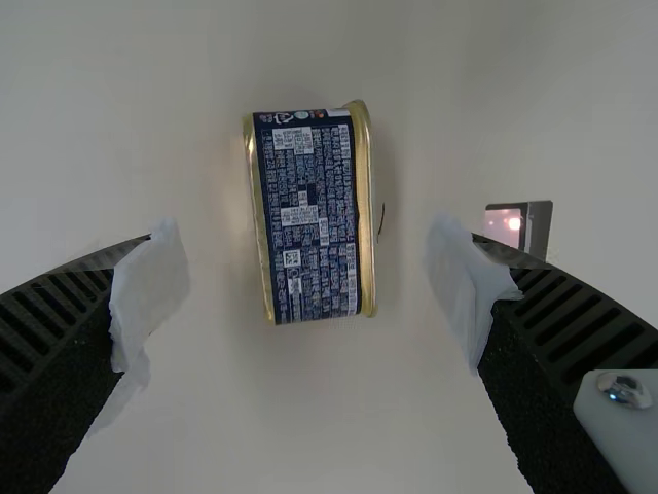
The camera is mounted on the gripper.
As far as I can tell, the can at [309, 162] is 17 centimeters from the camera.
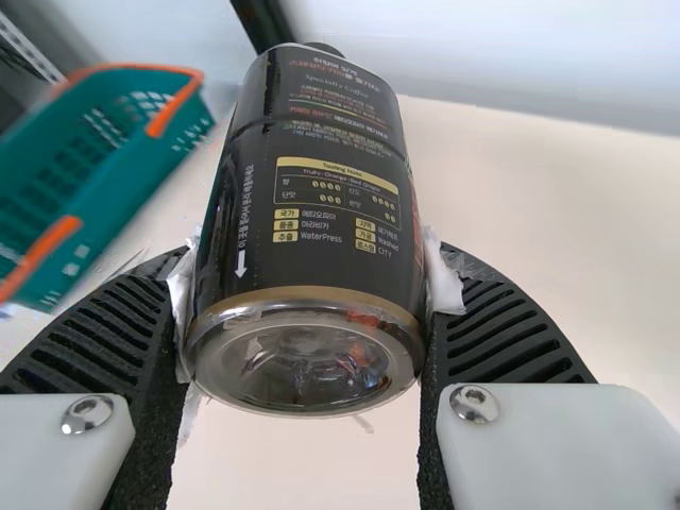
As far as I can tell, the can at [305, 328] is 9 centimeters from the camera.
